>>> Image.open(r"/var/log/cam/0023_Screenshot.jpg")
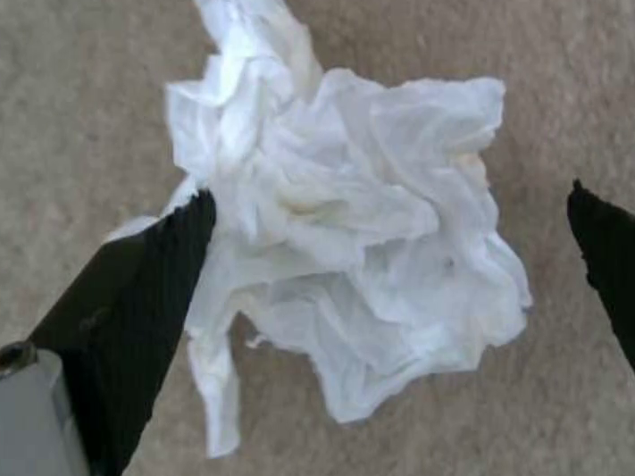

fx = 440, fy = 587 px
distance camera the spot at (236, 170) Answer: 0.115m
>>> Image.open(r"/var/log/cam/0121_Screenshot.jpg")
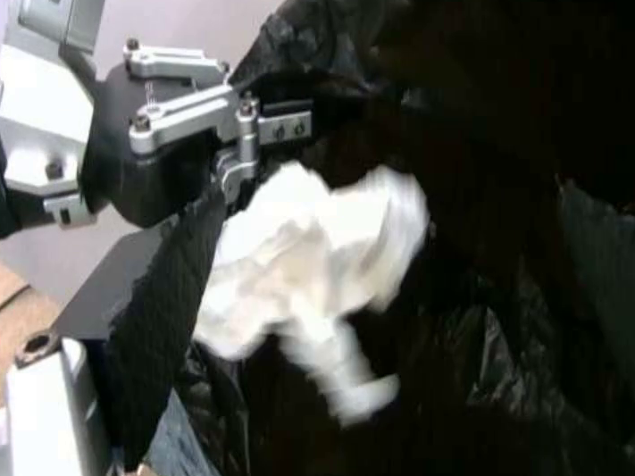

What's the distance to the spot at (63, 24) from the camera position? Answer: 0.171m
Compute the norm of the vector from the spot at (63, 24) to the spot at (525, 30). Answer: 0.182m
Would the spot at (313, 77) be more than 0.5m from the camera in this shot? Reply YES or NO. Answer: NO
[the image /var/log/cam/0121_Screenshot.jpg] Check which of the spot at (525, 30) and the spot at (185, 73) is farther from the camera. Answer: the spot at (185, 73)
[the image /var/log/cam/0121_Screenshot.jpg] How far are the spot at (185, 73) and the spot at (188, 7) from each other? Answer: 0.328m
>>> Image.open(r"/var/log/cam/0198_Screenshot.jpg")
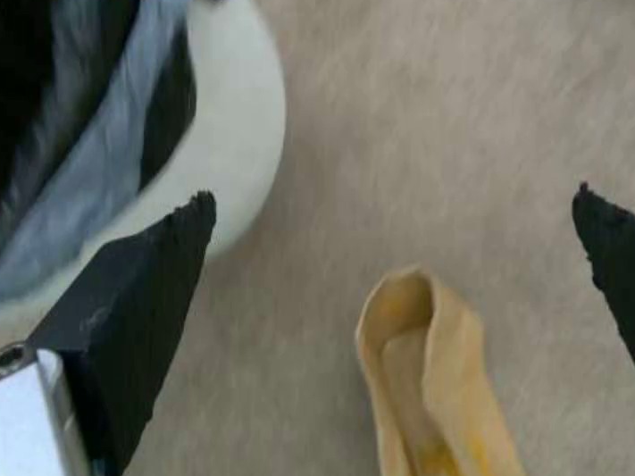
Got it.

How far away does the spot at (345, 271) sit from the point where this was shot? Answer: 0.412m
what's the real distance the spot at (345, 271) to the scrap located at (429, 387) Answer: 0.126m
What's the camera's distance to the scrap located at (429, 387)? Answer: 0.315m
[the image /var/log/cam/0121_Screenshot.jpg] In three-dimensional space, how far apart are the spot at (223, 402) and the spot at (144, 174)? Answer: 0.092m
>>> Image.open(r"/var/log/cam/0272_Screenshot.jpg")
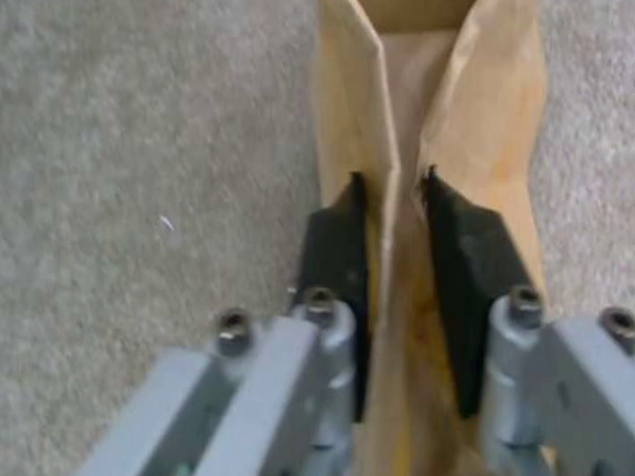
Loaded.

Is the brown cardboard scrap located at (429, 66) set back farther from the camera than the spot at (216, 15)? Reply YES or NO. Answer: NO
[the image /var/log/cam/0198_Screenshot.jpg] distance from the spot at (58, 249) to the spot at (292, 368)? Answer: 0.273m
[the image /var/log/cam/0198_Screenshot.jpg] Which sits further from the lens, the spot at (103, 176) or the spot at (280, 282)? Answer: the spot at (280, 282)
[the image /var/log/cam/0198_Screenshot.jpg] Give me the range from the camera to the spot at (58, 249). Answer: 0.149m
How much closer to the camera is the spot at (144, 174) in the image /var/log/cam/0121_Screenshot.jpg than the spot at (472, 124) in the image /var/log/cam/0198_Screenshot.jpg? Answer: 0.238m
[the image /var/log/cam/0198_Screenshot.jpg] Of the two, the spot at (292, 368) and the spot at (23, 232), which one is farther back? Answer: the spot at (292, 368)
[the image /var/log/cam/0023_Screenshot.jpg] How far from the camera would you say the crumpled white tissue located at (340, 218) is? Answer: 0.111m
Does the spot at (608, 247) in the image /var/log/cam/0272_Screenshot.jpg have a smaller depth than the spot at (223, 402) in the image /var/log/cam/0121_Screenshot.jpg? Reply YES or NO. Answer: YES
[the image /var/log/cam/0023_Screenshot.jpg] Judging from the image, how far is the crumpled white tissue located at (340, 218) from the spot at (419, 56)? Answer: 0.044m
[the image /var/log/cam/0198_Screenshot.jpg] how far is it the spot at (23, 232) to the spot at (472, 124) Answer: 0.382m
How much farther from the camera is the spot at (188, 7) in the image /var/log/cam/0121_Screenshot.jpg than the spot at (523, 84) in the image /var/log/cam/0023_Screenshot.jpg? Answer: 0.384m
